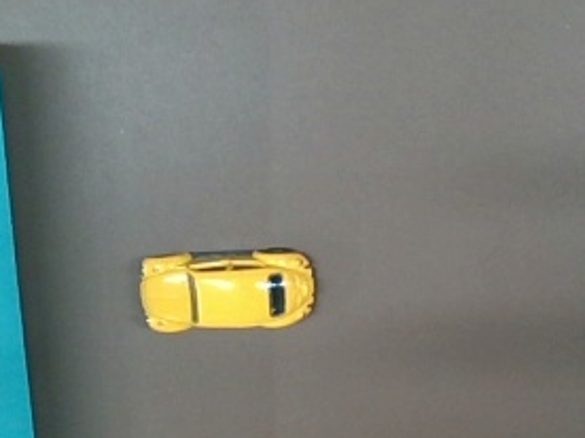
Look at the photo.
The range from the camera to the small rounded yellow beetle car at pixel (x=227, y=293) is 48 centimeters.
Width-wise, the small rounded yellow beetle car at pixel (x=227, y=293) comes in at 4 centimeters.
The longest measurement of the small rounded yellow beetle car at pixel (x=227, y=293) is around 11 centimeters.
